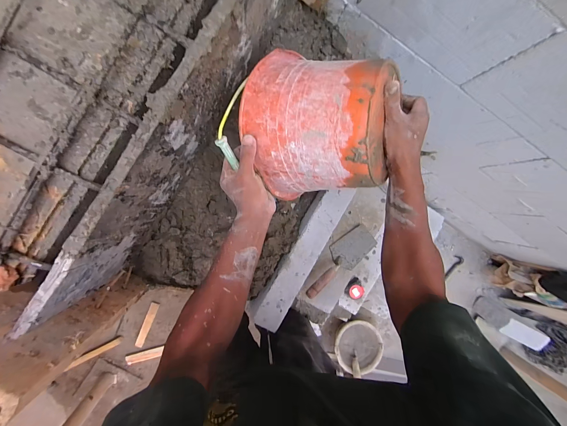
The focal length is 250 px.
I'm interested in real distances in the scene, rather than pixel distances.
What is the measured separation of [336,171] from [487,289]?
5.483 feet

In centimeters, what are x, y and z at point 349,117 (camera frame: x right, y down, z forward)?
(9.0, -13.0, 34.6)

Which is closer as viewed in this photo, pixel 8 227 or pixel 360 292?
pixel 8 227

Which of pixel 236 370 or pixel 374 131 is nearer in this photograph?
pixel 374 131

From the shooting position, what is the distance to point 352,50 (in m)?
0.665

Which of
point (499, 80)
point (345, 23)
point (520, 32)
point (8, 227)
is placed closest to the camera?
point (8, 227)

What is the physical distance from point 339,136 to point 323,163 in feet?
0.165

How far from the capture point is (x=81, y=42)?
14.49 inches

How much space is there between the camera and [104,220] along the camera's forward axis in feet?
1.044

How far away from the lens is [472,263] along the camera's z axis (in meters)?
1.547

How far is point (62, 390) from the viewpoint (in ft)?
4.610

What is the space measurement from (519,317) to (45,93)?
2351mm

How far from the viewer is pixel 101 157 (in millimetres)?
386

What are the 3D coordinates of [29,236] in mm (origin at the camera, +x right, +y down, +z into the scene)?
(-373, 34, 374)

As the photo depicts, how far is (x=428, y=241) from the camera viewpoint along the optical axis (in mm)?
418

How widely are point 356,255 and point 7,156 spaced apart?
0.853 meters

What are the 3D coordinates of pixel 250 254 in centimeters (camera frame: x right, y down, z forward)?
(-5.4, 6.7, 41.7)

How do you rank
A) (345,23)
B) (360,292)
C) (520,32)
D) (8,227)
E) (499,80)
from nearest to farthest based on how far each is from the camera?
1. (8,227)
2. (520,32)
3. (499,80)
4. (345,23)
5. (360,292)

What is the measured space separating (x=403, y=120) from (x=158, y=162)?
0.375 metres

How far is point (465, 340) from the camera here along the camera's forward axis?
311 mm

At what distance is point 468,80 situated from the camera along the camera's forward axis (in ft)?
1.854

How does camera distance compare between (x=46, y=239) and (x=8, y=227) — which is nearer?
(x=8, y=227)

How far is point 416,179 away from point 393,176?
0.034 meters
